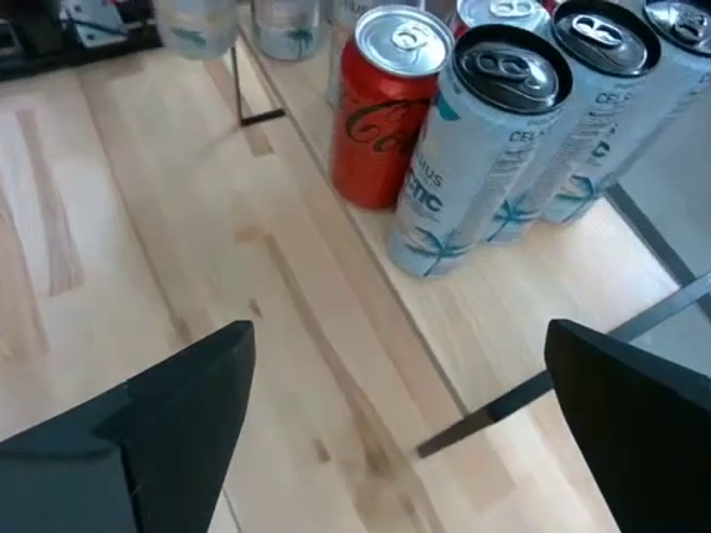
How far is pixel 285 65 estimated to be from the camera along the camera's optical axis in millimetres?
404

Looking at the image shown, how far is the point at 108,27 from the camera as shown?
0.572 m

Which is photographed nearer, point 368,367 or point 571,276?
point 571,276

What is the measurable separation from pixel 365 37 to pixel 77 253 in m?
0.359

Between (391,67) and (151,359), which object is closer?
(391,67)

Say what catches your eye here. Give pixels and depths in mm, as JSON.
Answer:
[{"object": "red can", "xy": [391, 104], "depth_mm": 251}]

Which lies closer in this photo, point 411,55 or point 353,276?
point 411,55

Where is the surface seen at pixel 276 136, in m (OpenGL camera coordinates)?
(-0.090, 0.148, -0.553)

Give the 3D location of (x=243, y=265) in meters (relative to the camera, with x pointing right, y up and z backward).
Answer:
(-0.109, 0.001, -0.475)

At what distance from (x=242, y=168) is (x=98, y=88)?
20.0 cm

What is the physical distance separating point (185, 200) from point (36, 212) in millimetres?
141

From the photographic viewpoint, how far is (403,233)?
0.299 metres

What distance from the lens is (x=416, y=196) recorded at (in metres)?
0.264

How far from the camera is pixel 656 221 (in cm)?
164.6

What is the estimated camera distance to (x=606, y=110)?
22.2 cm

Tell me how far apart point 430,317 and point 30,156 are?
45.5cm

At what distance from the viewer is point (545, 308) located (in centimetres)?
32.7

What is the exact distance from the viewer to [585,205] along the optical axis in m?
0.334
